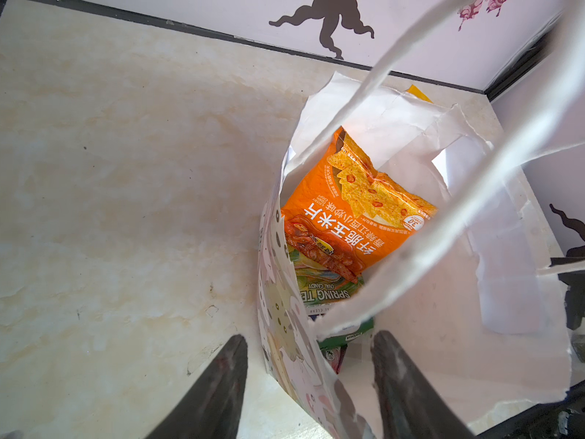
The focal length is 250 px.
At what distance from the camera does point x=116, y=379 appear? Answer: It's roughly 0.290 meters from the lens.
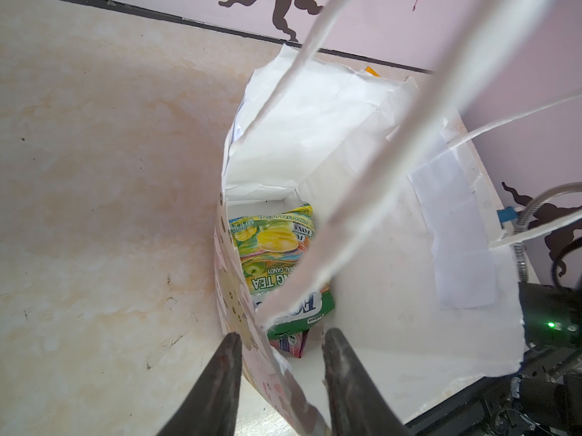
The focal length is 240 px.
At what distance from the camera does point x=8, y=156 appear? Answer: It's roughly 0.287 meters from the lens.
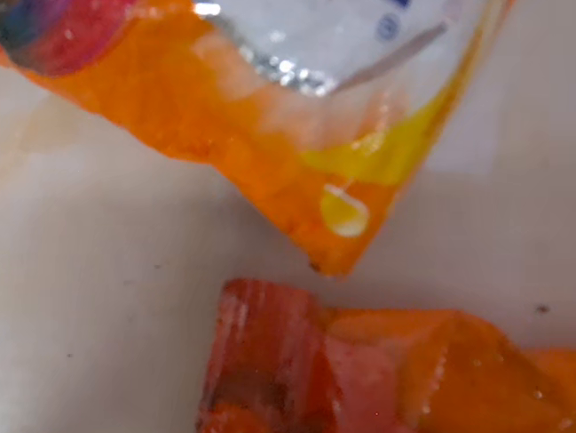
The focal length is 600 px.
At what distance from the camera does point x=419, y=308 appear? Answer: It's roughly 0.101 meters from the lens.
